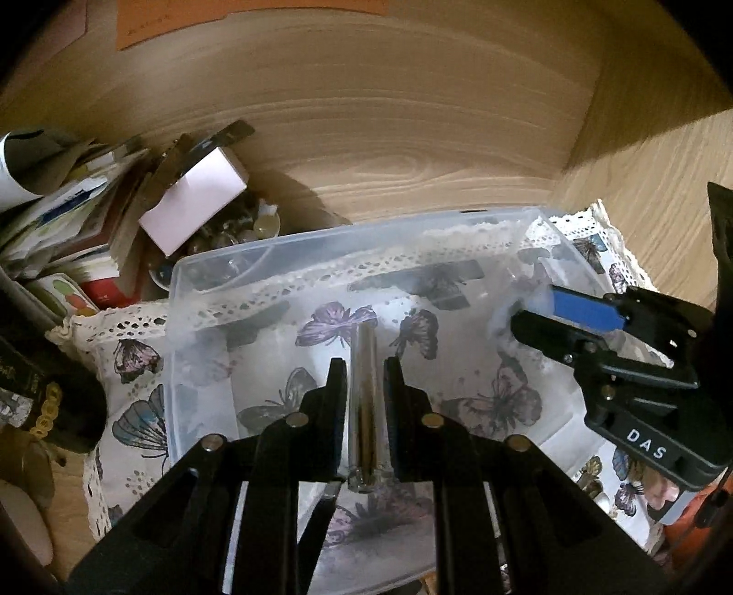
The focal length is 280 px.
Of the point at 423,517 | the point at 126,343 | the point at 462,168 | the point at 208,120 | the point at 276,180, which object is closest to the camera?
the point at 423,517

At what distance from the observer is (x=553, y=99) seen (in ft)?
0.740

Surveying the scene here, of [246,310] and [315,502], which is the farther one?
[246,310]

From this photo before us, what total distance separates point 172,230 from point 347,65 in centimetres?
17.8

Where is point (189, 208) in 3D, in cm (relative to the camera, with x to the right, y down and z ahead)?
(-10.9, -5.3, 14.3)

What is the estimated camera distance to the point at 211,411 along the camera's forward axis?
0.474 ft

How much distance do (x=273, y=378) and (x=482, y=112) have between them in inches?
12.24

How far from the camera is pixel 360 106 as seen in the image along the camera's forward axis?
0.200 meters

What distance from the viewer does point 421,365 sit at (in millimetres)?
184

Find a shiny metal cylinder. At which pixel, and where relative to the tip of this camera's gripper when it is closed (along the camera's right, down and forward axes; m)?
(364, 403), offset (-0.001, 0.008, -0.025)

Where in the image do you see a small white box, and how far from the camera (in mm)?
[197, 202], 143 mm

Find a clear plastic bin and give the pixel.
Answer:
(193, 293)

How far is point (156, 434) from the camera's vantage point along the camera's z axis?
0.123 m

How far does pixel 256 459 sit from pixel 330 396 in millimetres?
38

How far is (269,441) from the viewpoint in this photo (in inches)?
2.68

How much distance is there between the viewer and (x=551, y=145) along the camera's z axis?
11.23 inches

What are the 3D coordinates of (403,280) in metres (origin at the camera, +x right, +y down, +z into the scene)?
(0.030, -0.013, 0.228)

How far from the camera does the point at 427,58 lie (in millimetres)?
175

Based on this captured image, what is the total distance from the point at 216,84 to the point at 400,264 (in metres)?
0.212

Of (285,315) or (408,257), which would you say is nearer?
(285,315)
